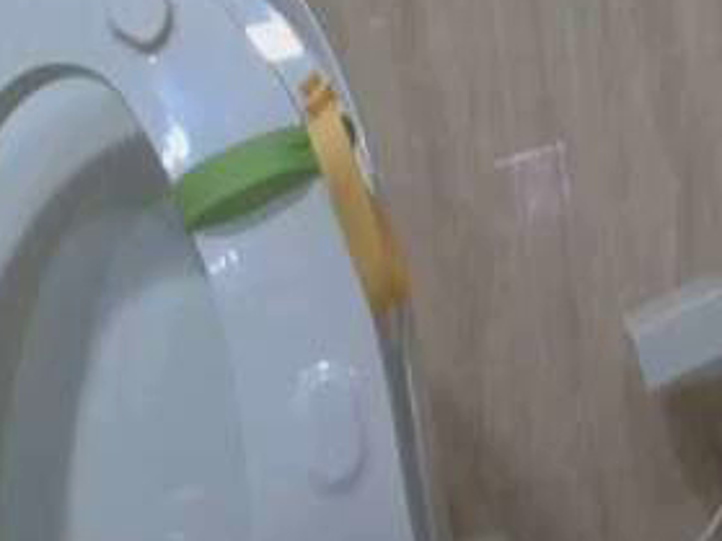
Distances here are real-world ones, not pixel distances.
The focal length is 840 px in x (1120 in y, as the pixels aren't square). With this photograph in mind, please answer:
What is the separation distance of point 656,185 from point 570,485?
230 mm

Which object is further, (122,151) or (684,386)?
(684,386)

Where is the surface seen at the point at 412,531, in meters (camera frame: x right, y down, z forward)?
(0.026, 0.099, 0.422)

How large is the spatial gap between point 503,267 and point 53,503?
43.6cm

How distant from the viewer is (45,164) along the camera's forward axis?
552mm

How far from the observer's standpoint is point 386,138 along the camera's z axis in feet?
2.73

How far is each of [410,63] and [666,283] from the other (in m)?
0.29

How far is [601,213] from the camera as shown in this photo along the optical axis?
799mm

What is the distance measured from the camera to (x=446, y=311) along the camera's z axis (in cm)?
82.1

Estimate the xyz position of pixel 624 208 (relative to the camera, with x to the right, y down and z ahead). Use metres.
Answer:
(0.251, -0.045, 0.795)

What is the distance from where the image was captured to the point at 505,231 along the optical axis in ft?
2.67

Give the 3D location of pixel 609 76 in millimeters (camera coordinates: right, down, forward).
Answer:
(236, -138, 803)

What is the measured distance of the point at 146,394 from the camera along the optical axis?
564 millimetres

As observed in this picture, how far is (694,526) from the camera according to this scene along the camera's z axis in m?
0.77

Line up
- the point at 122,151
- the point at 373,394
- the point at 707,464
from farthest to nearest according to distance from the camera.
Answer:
the point at 707,464 > the point at 122,151 > the point at 373,394

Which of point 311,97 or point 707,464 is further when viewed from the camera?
point 707,464

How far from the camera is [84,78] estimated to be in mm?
546

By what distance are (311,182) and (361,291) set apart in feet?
0.17

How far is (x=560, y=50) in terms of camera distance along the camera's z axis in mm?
812

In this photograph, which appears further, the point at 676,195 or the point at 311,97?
the point at 676,195

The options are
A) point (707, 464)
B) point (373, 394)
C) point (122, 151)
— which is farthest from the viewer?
point (707, 464)

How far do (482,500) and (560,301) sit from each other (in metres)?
0.16

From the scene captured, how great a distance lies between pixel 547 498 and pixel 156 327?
412 mm
